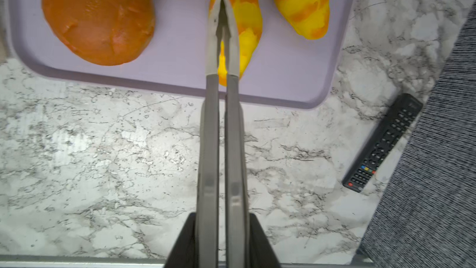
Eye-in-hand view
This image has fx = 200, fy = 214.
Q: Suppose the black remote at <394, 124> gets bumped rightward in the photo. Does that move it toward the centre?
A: no
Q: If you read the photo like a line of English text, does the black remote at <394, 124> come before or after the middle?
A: after
